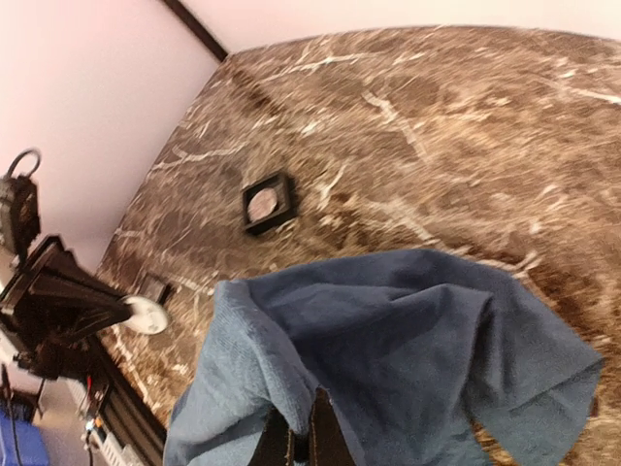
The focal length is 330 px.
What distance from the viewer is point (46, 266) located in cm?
20.4

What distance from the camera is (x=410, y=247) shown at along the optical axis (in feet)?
1.025

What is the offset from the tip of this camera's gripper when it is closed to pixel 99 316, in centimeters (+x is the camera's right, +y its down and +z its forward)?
(-15.7, 1.2, 12.6)

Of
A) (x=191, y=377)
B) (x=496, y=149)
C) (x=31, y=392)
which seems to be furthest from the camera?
(x=31, y=392)

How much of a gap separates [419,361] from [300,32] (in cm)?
63.3

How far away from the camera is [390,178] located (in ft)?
1.173

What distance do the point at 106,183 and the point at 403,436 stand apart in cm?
69.3

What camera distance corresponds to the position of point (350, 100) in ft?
1.456

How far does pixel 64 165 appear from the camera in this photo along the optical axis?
0.545 m

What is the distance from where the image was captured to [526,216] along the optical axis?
0.262 metres

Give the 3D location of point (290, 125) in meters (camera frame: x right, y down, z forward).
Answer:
(-0.017, -0.163, 0.485)

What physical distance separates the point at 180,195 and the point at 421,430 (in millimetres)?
510

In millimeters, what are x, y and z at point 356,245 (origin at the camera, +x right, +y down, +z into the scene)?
(57, 12, 343)

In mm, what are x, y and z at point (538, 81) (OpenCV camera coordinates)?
(288, -185, 304)

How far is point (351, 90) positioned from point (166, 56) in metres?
0.485

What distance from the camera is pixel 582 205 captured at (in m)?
0.234

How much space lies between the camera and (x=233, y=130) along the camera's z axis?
0.561 m

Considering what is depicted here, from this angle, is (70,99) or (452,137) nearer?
(452,137)

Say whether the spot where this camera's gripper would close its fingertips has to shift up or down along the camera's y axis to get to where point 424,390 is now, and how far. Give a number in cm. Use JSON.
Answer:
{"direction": "down", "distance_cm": 6.2}

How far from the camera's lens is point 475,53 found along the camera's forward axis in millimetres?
367

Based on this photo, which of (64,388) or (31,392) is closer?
(64,388)

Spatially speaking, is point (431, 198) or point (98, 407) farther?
point (98, 407)

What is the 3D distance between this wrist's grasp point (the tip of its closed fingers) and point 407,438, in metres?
0.171

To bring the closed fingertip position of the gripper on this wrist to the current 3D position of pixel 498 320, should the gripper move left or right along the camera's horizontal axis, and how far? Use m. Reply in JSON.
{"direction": "right", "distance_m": 0.151}

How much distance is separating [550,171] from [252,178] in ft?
1.258

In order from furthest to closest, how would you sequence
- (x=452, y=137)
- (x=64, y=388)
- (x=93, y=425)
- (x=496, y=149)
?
(x=64, y=388)
(x=93, y=425)
(x=452, y=137)
(x=496, y=149)

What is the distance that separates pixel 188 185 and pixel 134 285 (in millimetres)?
200
